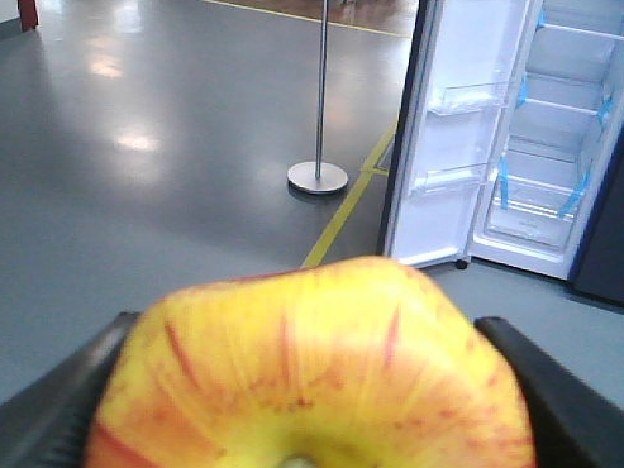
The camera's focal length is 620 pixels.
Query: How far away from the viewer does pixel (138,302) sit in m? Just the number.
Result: 2.00
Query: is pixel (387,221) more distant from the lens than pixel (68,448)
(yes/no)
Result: Yes
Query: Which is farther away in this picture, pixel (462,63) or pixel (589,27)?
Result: pixel (589,27)
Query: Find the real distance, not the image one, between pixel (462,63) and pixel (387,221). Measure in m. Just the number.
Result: 0.54
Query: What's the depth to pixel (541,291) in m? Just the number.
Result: 2.23
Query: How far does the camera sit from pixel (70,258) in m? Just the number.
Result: 2.18
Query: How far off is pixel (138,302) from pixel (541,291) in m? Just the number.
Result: 1.38
